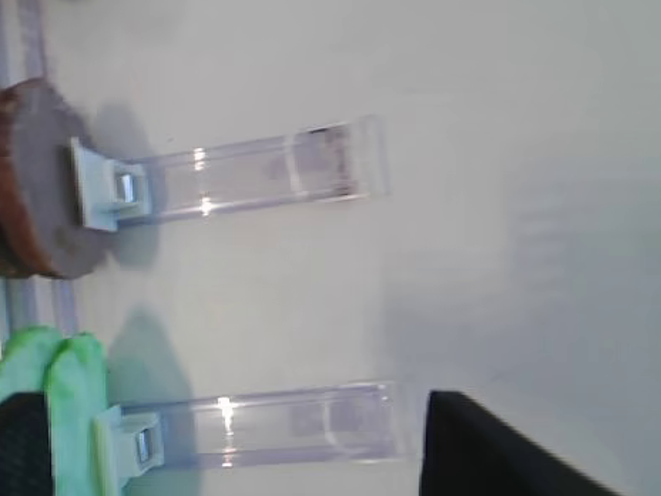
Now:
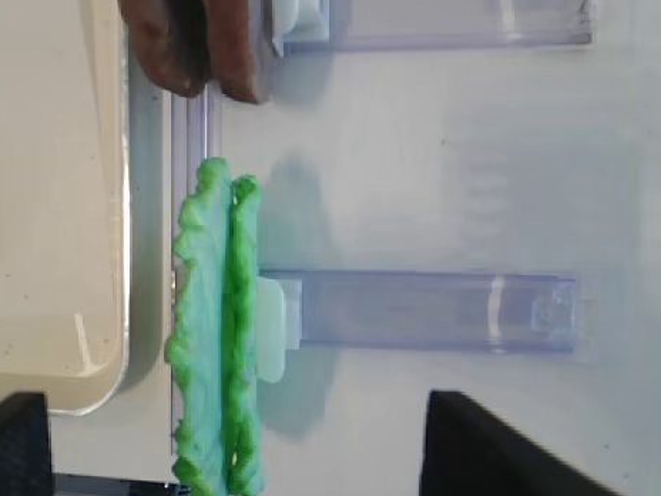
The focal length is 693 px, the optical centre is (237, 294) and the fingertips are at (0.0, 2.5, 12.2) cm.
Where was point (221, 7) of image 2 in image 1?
[11, 219]
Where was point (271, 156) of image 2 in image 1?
[122, 311]
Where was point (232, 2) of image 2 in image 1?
[18, 214]
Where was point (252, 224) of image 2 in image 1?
[72, 375]
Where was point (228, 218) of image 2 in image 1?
[42, 375]
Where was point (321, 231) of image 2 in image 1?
[172, 369]
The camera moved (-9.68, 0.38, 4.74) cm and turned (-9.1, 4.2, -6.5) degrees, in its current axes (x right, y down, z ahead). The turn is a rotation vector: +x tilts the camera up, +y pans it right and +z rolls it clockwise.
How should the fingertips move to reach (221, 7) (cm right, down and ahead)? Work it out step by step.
Same point in image 1: (11, 219)
Lens distortion: small
Without the rotation = (11, 219) rotated by (9.1, -4.2, 6.5) degrees = (-38, 71)
Parallax in x = -38 − 221 = -259 px
Pixels from centre = -38 − 237 = -275 px
Depth = (focal length × move right − pixels from centre × move ahead) / parallax = (693 × (-9.68) − (-275) × 4.74) / (-259) = (-6708.24 − (-1303.5)) / (-259) = -5404.74 / (-259) = 20.9 cm
Right of the camera = (x − centre x) × depth / focal length = (221 − 237) × 20.9 / 693 = -0.5 cm
Down from the camera = (y − centre y) × depth / focal length = (7 − 294) × 20.9 / 693 = -8.7 cm
From the fingertips = (right, down, depth) − fingertips = (-0.5, -8.7, 20.9) − (0.0, 2.5, 12.2) = (-0.5, -11.2, 8.7) cm
If I closed now, would that point be between the fingertips? no
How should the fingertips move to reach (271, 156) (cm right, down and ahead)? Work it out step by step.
Same point in image 1: (122, 311)
Lens distortion: small
Without the rotation = (122, 311) rotated by (9.1, -4.2, 6.5) degrees = (73, 183)
Parallax in x = 73 − 271 = -198 px
Pixels from centre = 73 − 237 = -164 px
Depth = (focal length × move right − pixels from centre × move ahead) / parallax = (693 × (-9.68) − (-164) × 4.74) / (-198) = (-6708.24 − (-777.36)) / (-198) = -5930.88 / (-198) = 30.0 cm
Right of the camera = (x − centre x) × depth / focal length = (271 − 237) × 30.0 / 693 = 1.5 cm
Down from the camera = (y − centre y) × depth / focal length = (156 − 294) × 30.0 / 693 = -6.0 cm
From the fingertips = (right, down, depth) − fingertips = (1.5, -6.0, 30.0) − (0.0, 2.5, 12.2) = (1.5, -8.5, 17.8) cm
If I closed now, would that point be between the fingertips? no
